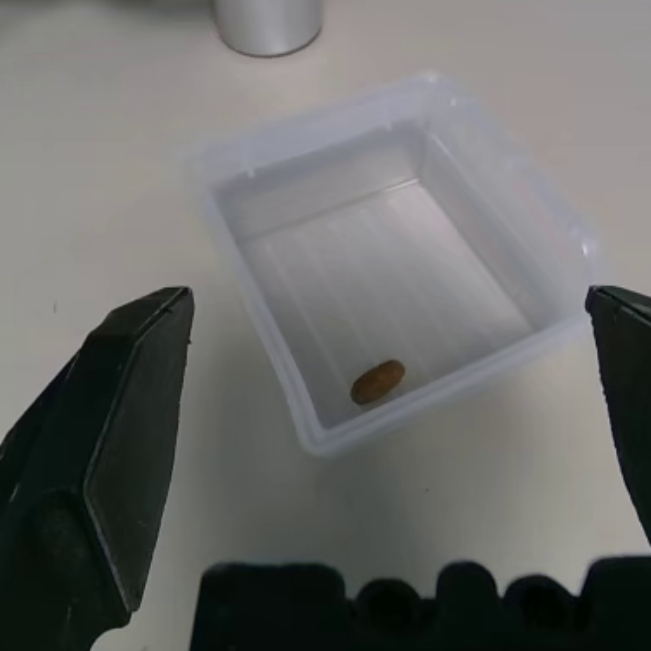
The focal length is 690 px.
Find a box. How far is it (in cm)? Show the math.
Location: (388, 257)
Endpoints: (250, 310), (548, 183)
Apparent span = √((548 − 250)² + (310 − 183)²) = 324 px
True span ≈ 12.1 cm
Distance = focal length × true span ÷ apparent span = 690 × 12.1 ÷ 324 = 25.8 cm
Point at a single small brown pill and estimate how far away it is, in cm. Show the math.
Location: (378, 378)
Endpoints: (356, 400), (401, 363)
Apparent span = √((401 − 356)² + (400 − 363)²) = 58 px
True span ≈ 1.9 cm
Distance = focal length × true span ÷ apparent span = 690 × 1.9 ÷ 58 = 22.6 cm
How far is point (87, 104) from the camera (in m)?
0.33
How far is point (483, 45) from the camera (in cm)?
35.6
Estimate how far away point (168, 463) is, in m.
0.11
